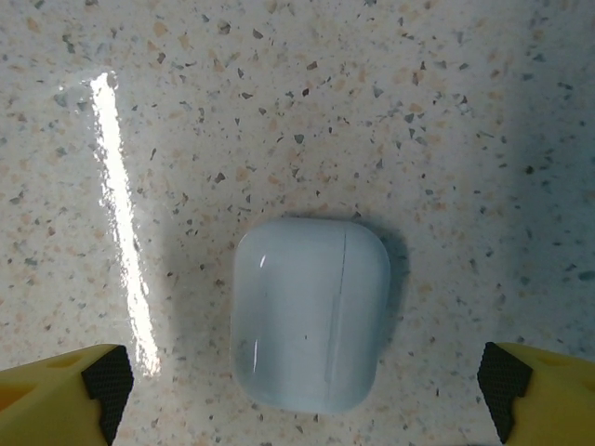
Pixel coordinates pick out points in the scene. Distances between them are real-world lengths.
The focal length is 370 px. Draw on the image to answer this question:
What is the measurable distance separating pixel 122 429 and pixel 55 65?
12.4cm

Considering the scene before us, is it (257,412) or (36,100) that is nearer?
(36,100)

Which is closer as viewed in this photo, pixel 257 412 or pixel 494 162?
pixel 494 162

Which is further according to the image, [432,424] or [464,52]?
[432,424]

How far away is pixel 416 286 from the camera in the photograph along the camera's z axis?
117 millimetres

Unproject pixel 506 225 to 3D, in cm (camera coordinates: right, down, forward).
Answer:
(6.4, 0.0, 11.2)

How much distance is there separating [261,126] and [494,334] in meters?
0.102

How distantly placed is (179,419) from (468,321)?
0.107 m

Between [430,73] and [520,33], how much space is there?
2.6 cm

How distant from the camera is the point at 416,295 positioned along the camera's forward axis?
0.118 m

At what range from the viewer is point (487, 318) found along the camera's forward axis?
120 mm

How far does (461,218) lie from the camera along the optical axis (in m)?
0.112

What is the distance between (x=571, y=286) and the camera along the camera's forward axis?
0.384 feet

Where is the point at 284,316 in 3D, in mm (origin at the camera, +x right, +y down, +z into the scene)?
(-4, 26, 107)

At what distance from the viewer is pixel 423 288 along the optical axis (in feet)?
0.385

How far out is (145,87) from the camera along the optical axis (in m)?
0.103

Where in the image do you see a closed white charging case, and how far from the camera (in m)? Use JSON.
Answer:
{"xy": [309, 315], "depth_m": 0.106}

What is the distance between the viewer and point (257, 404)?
5.07 inches
